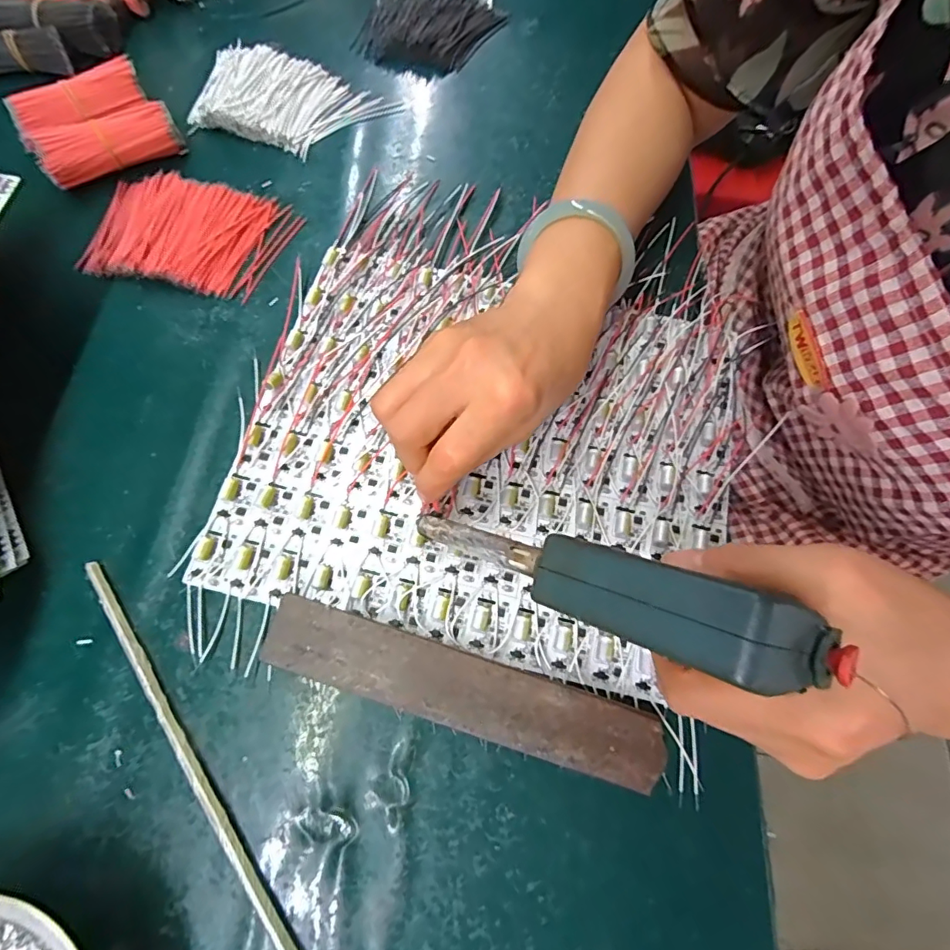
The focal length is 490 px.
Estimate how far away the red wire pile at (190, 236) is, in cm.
34.4
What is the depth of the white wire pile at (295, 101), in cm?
39.1
